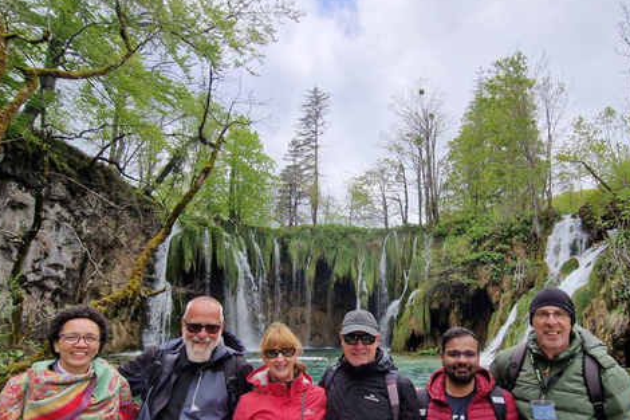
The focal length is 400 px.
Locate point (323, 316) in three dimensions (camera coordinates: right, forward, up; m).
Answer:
(0.60, 23.47, -6.43)

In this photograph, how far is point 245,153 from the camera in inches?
783

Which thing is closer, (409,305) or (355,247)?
(409,305)

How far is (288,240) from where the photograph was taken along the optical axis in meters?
22.9

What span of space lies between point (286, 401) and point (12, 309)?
23.4ft

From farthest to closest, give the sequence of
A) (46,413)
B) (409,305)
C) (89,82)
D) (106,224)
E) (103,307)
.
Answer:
(409,305) > (106,224) > (89,82) > (103,307) > (46,413)

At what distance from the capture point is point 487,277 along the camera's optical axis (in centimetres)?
1696

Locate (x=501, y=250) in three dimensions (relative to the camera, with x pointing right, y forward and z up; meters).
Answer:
(8.45, 17.33, -1.87)

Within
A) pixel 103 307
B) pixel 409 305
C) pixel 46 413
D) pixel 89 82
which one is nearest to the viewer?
pixel 46 413

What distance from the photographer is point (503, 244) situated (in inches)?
680

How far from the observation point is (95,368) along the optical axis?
2.27 metres

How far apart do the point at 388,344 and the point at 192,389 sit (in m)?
18.7

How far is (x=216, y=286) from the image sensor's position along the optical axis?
802 inches

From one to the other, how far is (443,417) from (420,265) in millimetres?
19344

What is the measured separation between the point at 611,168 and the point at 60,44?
58.4 ft

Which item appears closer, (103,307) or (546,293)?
(546,293)

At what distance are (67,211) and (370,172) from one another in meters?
22.1

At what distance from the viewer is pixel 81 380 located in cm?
216

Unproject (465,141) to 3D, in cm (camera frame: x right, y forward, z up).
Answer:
(871, 2283, 378)

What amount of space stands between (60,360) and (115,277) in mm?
14848

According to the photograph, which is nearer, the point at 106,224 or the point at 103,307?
the point at 103,307

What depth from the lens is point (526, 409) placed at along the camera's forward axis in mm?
2023

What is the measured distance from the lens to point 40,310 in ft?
37.6
